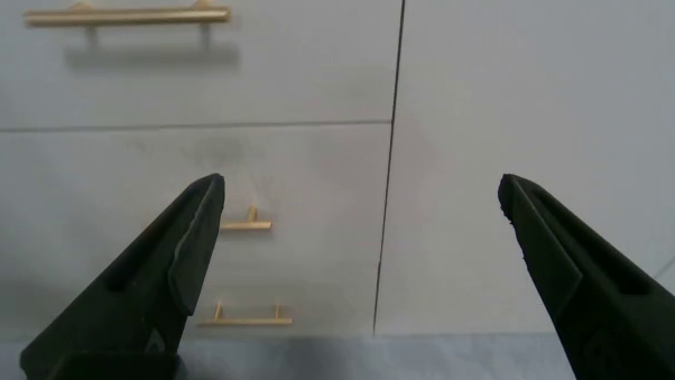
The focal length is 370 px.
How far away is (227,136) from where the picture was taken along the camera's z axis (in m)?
0.365

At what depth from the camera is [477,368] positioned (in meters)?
0.702

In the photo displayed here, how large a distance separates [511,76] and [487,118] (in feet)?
0.147

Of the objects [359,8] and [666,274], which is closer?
[359,8]

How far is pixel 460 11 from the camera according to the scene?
0.288 meters

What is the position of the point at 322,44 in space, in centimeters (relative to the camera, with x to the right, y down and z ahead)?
(-1.2, -12.1, 30.6)

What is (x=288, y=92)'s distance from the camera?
0.335 meters

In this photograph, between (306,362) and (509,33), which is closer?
(509,33)

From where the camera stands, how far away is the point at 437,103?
34.6cm

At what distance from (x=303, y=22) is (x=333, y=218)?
0.233 meters

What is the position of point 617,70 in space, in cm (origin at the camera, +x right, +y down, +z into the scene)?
(24.9, -10.7, 32.5)

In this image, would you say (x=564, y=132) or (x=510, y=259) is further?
(x=510, y=259)

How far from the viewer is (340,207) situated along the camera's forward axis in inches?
17.35

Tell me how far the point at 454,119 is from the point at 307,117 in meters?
0.143

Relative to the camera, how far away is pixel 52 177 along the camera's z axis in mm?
397

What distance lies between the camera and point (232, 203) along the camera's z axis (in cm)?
43.1

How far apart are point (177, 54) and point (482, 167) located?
1.051 ft

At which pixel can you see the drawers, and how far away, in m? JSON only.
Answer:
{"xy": [182, 92], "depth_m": 0.332}
